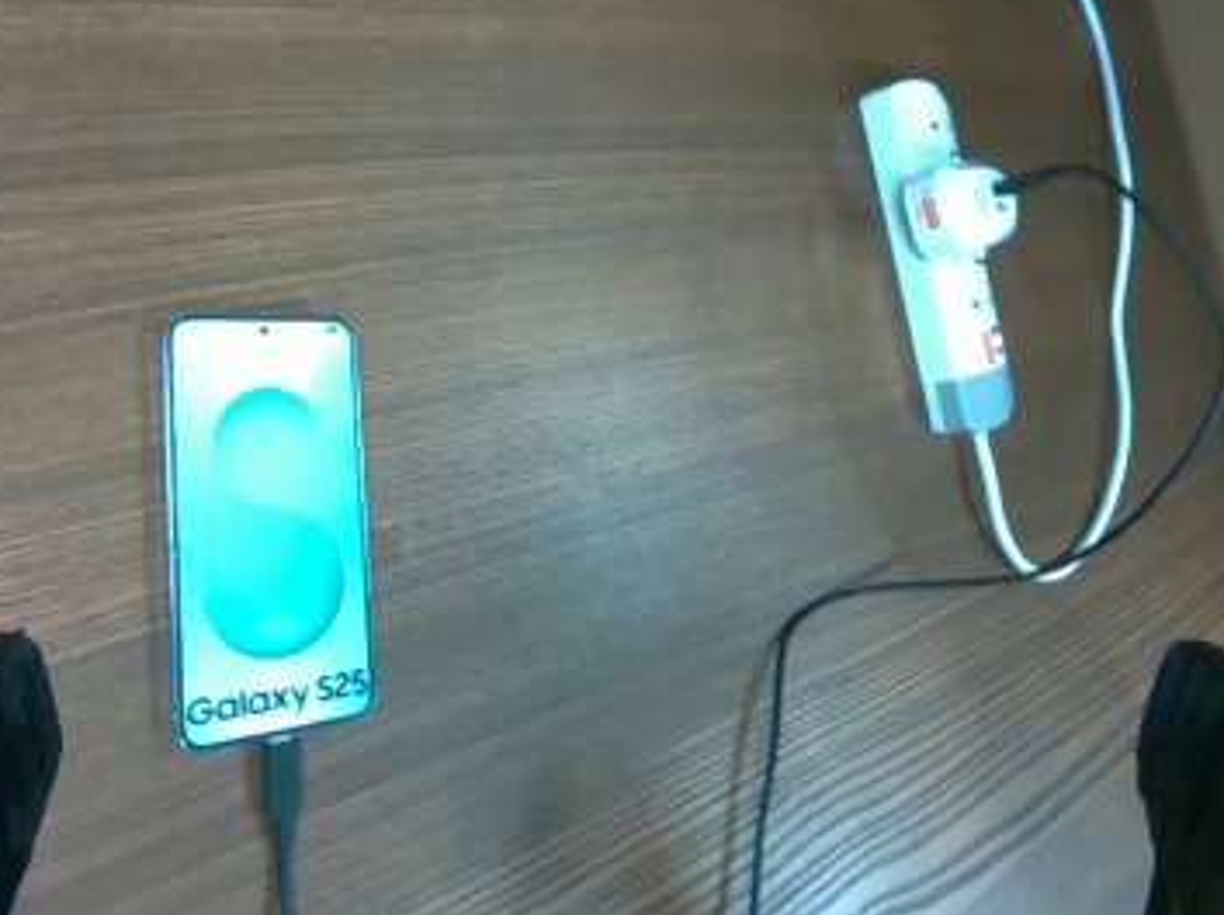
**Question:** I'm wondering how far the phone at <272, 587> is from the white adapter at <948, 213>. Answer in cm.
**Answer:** Roughly 39.6 cm

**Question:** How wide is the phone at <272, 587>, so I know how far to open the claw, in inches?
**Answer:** Roughly 2.6 in

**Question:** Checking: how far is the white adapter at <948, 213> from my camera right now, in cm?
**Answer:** Roughly 60.5 cm

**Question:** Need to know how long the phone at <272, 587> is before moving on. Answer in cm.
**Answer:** Roughly 14.4 cm

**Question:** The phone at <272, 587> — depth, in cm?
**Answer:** Roughly 39.0 cm

